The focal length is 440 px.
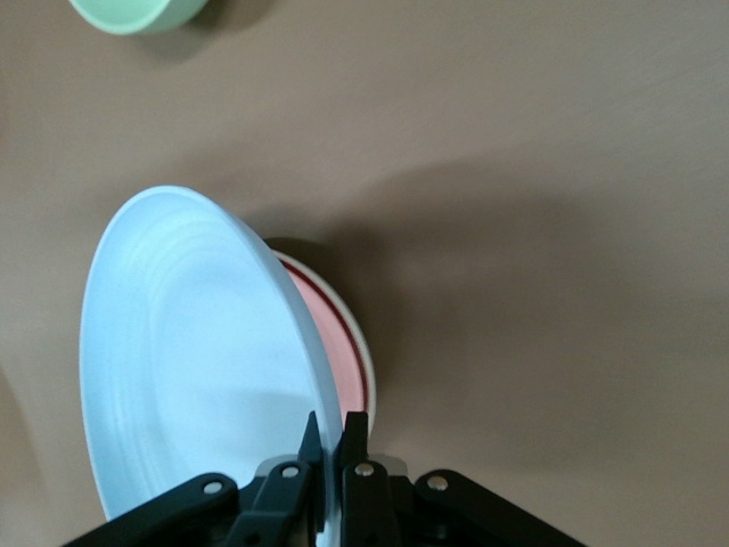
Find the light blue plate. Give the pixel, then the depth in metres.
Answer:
(194, 354), 0.210 metres

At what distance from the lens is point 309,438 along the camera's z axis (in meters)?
0.14

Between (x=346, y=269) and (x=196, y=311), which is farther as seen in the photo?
(x=346, y=269)

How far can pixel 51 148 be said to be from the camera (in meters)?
0.41

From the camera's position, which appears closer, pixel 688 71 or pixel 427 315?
pixel 688 71

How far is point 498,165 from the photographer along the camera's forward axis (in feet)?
0.81

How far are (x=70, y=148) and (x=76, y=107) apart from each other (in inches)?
1.55

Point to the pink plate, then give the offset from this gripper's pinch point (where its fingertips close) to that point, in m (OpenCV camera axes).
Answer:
(340, 341), offset (-0.007, -0.017, 0.125)

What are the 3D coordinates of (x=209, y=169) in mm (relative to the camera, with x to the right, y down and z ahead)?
(-121, -81, 337)

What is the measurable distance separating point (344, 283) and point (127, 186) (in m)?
0.22

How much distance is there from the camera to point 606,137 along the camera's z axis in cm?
22.3

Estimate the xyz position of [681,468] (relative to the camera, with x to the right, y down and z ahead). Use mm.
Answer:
(176, 108, 244)

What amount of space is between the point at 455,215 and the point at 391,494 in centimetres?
18.7

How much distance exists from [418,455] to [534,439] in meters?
0.09

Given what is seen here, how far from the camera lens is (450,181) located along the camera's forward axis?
262 mm

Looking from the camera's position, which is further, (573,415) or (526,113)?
(573,415)

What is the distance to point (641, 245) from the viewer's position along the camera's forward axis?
22.7 centimetres

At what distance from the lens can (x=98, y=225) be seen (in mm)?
406

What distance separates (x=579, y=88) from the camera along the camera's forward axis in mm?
223
